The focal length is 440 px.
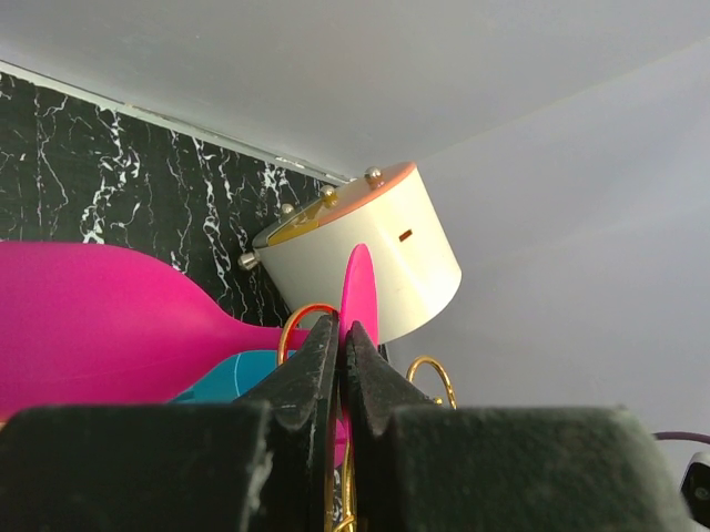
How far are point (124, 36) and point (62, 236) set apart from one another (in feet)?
0.73

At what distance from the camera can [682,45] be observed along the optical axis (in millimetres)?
641

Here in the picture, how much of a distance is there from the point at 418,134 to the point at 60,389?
0.75 metres

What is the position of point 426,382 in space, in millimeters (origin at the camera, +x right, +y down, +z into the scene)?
(156, 224, 853)

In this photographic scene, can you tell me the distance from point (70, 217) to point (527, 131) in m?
0.72

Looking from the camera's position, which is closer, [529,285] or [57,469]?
[57,469]

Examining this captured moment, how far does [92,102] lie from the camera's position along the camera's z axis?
1.625 feet

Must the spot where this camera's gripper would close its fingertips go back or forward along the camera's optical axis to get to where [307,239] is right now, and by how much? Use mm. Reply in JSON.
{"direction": "forward", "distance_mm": 345}

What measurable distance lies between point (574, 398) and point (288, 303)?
487 millimetres

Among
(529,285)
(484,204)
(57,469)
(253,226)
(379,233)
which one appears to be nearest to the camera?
(57,469)

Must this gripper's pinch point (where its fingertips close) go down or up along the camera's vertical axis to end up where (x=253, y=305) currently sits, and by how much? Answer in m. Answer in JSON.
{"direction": "down", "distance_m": 0.032}

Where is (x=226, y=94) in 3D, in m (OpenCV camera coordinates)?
(-0.164, -0.238, 0.589)

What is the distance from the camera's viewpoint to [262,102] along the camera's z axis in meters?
0.62

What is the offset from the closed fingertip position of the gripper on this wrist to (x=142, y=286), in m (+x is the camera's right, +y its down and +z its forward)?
(-0.079, -0.012, 0.021)

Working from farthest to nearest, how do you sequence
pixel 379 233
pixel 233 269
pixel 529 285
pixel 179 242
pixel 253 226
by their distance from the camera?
pixel 529 285
pixel 253 226
pixel 233 269
pixel 179 242
pixel 379 233

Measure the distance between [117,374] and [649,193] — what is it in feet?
2.46

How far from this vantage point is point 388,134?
78.8 centimetres

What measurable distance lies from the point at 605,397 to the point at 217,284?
0.61 m

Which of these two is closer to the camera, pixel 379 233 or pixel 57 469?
pixel 57 469

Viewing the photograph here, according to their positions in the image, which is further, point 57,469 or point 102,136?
point 102,136

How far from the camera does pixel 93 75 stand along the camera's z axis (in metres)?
0.49

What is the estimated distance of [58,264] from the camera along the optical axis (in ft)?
0.53

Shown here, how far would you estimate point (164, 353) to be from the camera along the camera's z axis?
166mm

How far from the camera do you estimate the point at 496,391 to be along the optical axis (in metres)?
0.77

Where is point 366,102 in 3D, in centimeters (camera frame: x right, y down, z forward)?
(3.1, -26.1, 67.8)

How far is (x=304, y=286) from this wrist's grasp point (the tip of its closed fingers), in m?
0.39

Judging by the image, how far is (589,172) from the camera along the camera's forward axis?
70.9 cm
